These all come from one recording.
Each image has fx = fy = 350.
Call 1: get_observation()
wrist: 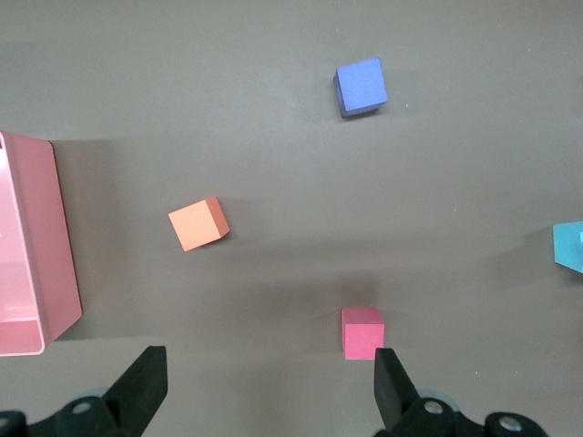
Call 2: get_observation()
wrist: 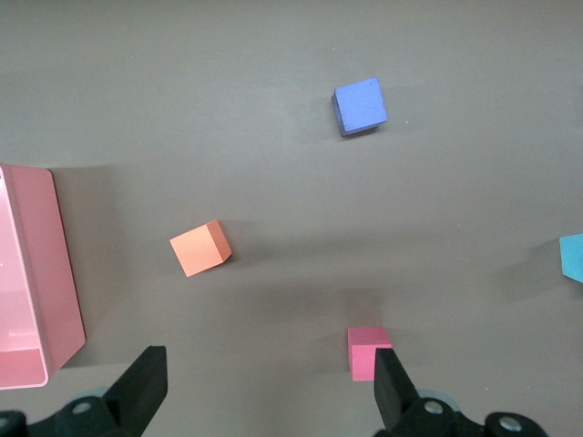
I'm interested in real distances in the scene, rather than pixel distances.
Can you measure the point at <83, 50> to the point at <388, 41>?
45.5cm
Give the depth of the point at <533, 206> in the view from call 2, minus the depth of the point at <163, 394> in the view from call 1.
39.0cm
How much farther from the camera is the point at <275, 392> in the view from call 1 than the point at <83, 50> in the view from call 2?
9.5cm
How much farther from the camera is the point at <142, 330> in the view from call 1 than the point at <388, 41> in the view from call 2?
10.1cm
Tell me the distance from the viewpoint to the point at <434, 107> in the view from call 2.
52.2cm
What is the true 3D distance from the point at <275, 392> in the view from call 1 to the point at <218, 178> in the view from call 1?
38.6cm
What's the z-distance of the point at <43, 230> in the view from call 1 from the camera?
52.3cm
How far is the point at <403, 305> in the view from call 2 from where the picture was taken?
57.3cm
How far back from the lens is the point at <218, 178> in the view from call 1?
56.1cm
